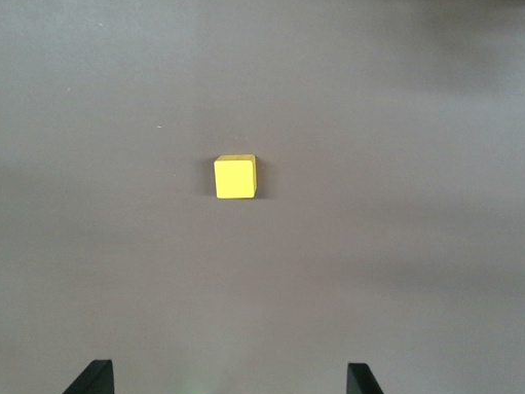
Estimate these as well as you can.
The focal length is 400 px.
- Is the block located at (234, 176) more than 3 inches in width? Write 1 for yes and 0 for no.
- 0
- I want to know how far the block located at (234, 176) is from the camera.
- About 51.6 centimetres
